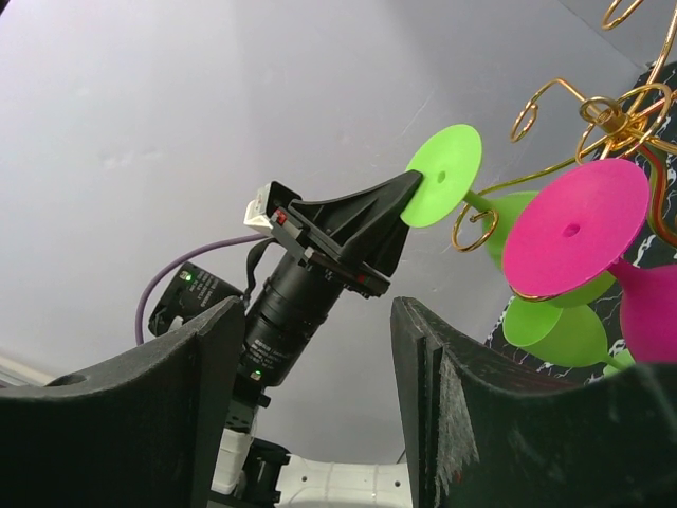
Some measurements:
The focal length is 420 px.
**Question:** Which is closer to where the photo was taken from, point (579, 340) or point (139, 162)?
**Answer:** point (579, 340)

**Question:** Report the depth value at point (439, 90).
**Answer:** 72.9 centimeters

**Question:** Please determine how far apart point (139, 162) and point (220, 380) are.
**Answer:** 65.3 centimeters

